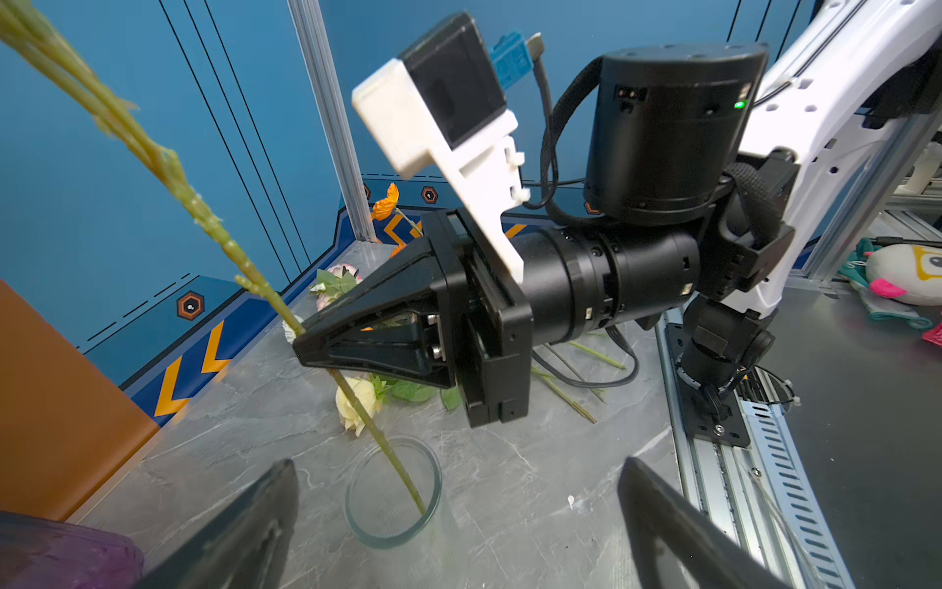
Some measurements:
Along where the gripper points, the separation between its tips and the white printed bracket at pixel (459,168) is 64 millimeters.
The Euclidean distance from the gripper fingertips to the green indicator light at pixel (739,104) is 157 millimeters.
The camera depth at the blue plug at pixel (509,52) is 116 millimeters.
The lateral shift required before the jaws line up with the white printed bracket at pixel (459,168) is 2 millimeters to the right.
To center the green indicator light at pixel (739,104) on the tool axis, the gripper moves 105 millimeters to the right and 90 millimeters up.
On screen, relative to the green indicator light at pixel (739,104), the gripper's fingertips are lower.
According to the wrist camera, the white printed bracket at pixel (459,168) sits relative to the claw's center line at 70 millimeters up.
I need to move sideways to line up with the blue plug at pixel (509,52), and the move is 19 millimeters to the right.
